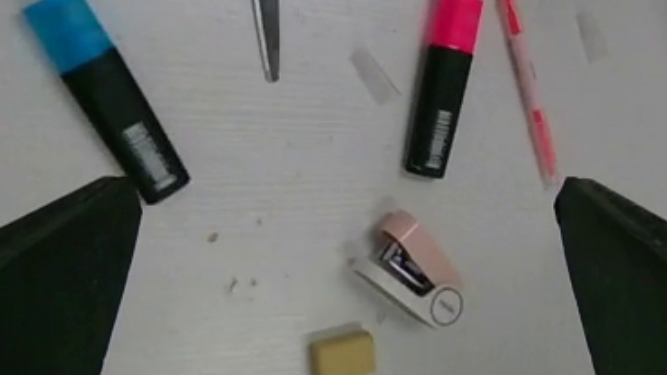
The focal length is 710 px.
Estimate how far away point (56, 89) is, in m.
0.318
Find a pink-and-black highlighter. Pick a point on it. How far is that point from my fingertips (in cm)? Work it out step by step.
Where the fingertips would meet: at (346, 191), depth ≈ 14.9 cm
Pink-and-black highlighter: at (455, 22), depth ≈ 39.3 cm
Forward = object depth - fingertip depth = 39.3 - 14.9 = 24.4 cm
Right of the fingertips ≈ 5.1 cm
Down from the fingertips ≈ -6.7 cm
Distance = √(forward² + right² + down²) = √(24.4² + 5.1² + (-6.7)²) = 25.8 cm
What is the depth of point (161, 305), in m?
0.344
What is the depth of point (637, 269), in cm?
10.7
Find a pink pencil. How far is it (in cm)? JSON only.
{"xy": [507, 6], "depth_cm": 42.2}
